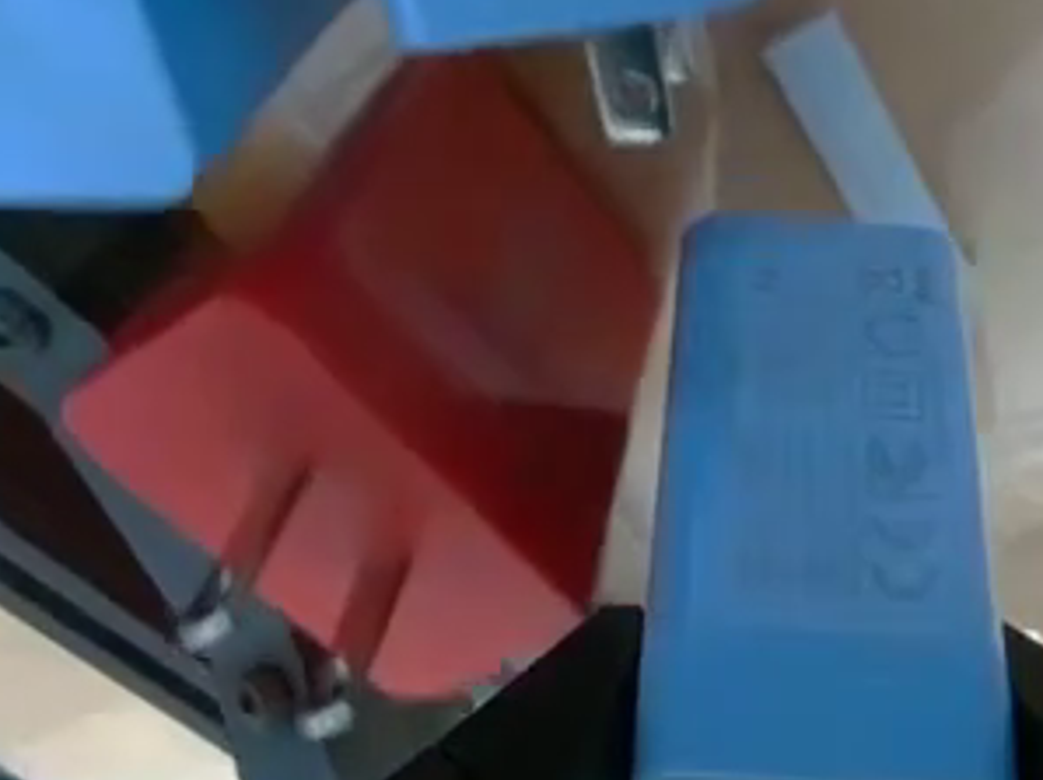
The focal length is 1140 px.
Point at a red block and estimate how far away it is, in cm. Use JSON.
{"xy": [383, 376], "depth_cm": 9.4}
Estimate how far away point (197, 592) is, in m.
0.146
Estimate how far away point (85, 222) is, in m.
0.137
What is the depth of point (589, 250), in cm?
13.2
